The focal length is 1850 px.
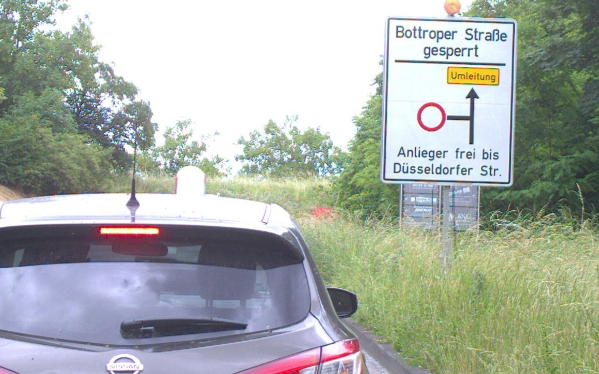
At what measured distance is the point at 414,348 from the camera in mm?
16787

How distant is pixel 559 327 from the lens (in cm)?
1194

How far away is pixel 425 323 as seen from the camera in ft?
54.8

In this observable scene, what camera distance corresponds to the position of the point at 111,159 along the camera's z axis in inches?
2910

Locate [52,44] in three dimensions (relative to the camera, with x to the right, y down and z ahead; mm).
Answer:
(-10267, -5906, 76727)

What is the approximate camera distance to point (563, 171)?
110 feet

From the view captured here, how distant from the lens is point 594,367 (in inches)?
374

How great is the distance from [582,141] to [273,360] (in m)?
30.0

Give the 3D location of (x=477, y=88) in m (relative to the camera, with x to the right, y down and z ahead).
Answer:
(2.14, -1.18, 22.31)

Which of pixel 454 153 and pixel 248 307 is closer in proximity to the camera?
pixel 248 307

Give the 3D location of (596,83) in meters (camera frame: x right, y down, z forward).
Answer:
(6.14, -2.13, 38.42)

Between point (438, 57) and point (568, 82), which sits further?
point (568, 82)

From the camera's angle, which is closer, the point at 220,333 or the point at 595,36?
the point at 220,333

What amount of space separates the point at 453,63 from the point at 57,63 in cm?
5566

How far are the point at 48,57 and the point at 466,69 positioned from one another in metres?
54.6

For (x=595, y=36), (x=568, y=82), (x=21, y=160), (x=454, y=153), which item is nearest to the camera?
(x=454, y=153)

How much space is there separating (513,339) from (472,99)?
9.83m

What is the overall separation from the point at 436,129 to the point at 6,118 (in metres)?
49.3

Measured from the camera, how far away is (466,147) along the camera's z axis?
22253 mm

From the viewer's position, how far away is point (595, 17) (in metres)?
36.8

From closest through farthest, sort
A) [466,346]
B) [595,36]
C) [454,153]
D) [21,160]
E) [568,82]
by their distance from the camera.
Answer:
1. [466,346]
2. [454,153]
3. [568,82]
4. [595,36]
5. [21,160]

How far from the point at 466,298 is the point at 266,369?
9.64 metres

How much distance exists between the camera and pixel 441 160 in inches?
876
